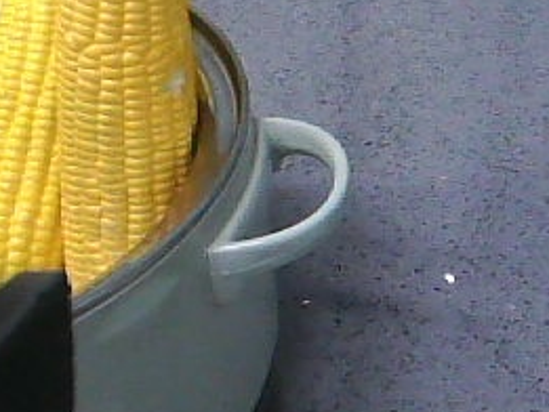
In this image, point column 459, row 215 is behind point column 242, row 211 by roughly 177mm.
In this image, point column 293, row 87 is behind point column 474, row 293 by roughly 136mm.
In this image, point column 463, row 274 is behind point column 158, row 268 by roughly 178mm.
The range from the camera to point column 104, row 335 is 302mm.
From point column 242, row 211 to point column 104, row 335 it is 63mm.
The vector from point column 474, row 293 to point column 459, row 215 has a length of 54mm.
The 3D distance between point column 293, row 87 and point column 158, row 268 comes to 319mm.
